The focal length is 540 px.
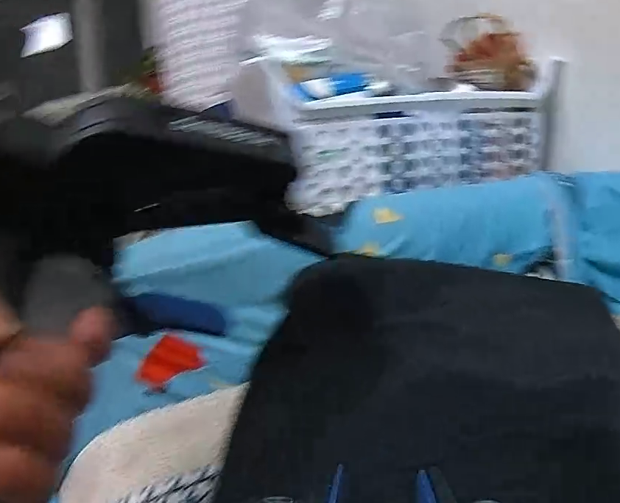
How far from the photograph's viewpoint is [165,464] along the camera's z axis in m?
0.405

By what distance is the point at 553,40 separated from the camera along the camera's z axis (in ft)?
2.312

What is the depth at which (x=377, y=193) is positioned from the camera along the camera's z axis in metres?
0.648

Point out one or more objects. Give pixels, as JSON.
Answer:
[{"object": "black garment", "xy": [447, 368]}]

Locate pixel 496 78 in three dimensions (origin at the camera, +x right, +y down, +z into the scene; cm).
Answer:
(25.7, -25.7, 73.6)

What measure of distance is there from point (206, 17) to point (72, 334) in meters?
1.233

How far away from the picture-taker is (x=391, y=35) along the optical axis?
0.646 m

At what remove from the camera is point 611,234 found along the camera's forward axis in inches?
21.31

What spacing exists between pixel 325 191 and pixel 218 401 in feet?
0.898

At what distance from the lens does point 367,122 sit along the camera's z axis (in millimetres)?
625

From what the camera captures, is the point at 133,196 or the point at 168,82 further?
the point at 168,82

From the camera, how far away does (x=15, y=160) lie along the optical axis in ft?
0.505

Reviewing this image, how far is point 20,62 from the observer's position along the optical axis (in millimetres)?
171

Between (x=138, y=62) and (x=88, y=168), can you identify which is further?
(x=138, y=62)

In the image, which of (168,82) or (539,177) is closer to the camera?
(539,177)

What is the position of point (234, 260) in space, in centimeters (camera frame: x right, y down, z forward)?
(-6.5, 0.7, 47.8)

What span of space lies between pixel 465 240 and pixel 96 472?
414mm

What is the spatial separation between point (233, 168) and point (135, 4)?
263.6 centimetres
